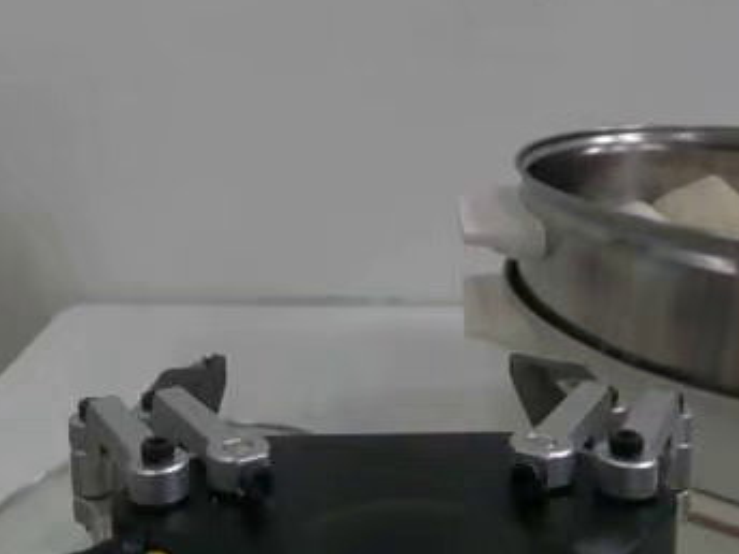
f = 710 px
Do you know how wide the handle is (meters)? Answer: ~0.044 metres.
